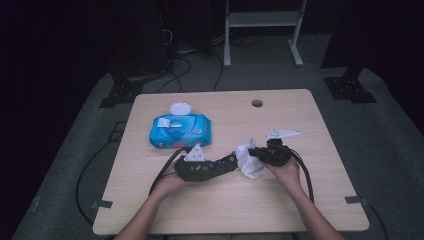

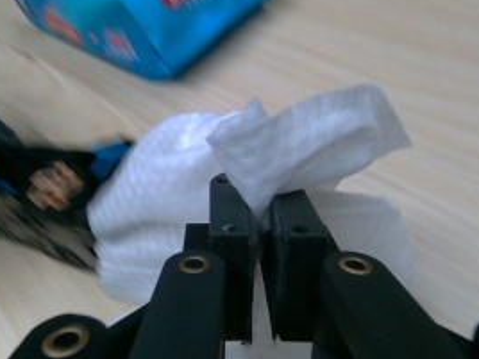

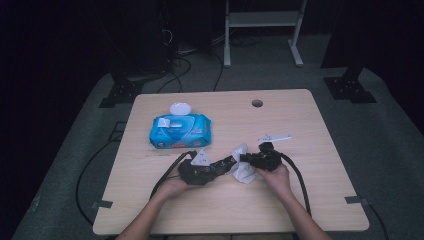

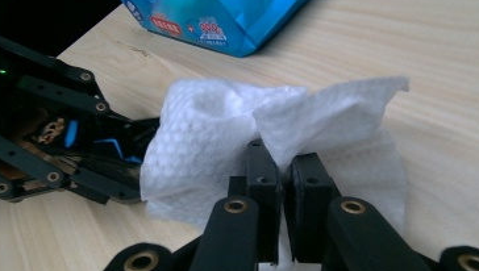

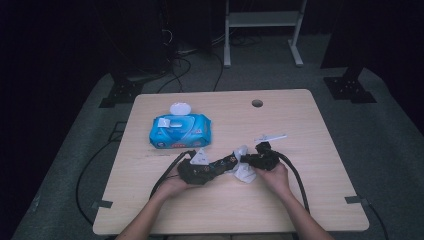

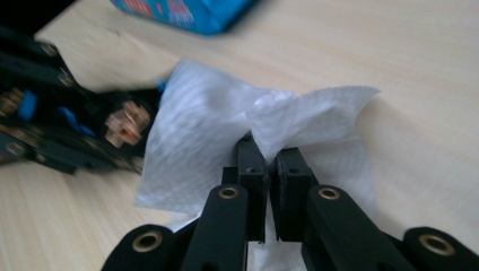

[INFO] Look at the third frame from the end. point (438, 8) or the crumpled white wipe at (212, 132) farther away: point (438, 8)
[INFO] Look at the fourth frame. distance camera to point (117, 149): 17.9 centimetres
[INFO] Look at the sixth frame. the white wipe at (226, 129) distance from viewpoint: 9.7 centimetres
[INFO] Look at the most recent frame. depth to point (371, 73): 13.9 centimetres
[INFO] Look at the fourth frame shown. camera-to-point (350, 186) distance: 10.0 centimetres
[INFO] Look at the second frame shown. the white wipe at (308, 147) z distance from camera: 9.2 centimetres
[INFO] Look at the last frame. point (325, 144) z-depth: 9.9 centimetres
